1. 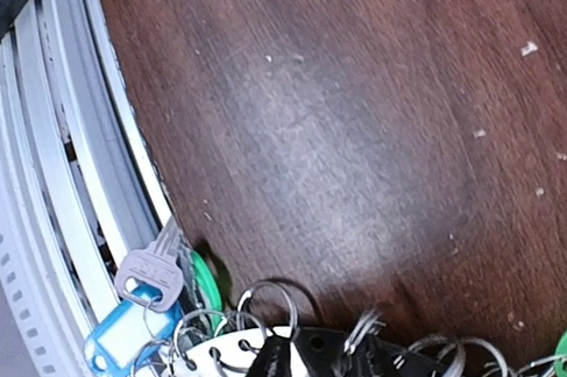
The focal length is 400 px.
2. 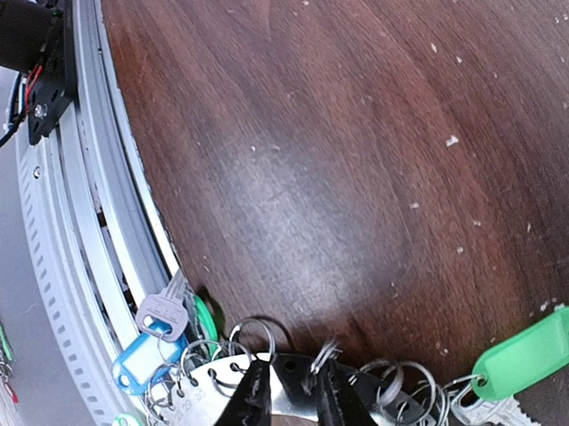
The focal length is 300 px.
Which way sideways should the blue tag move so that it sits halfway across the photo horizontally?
right
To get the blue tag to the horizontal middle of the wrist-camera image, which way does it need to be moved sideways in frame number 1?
right
